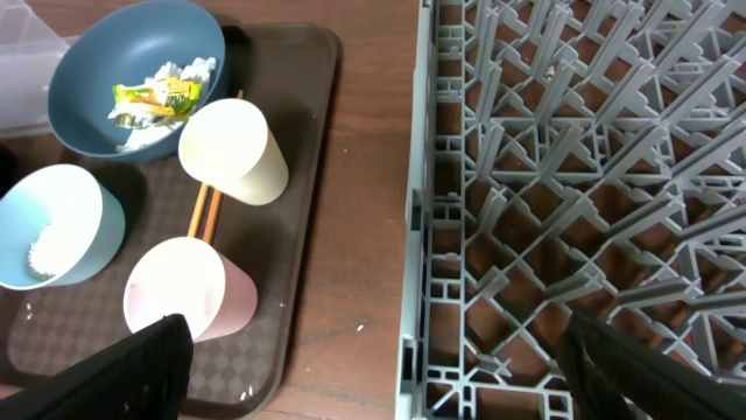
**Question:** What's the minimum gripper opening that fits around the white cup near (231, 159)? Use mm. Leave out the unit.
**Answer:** 71

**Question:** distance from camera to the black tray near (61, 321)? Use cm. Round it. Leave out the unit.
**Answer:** 36

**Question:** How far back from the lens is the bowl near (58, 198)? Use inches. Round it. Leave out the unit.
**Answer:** 15

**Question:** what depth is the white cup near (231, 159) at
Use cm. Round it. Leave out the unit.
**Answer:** 30

